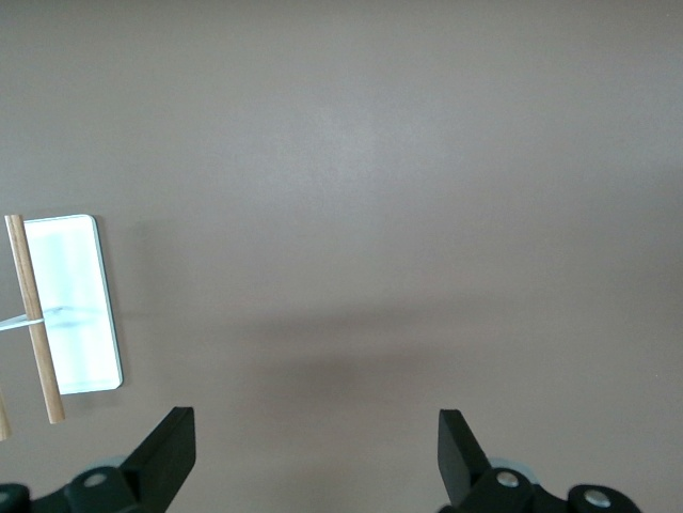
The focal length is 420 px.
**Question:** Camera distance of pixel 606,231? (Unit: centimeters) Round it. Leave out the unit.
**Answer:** 54

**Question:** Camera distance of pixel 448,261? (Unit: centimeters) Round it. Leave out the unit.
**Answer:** 55

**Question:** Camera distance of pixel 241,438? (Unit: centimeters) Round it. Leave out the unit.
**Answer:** 58

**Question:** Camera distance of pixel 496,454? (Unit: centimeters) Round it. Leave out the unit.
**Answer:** 58

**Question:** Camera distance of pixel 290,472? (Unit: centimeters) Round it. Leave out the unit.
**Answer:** 59

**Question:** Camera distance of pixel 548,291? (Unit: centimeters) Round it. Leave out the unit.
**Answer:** 55

